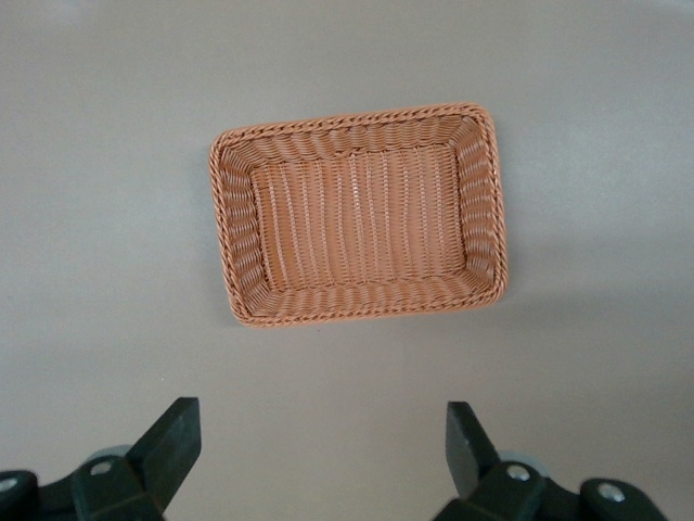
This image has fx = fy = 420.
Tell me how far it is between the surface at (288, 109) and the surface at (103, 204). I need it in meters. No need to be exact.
0.29 m

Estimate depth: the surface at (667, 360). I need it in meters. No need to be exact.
0.58 m

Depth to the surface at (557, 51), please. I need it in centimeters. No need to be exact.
54 cm

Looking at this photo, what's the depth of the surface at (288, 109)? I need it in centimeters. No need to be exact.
56 cm

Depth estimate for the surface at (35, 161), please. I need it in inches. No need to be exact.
23 in

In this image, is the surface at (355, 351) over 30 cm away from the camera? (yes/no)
yes

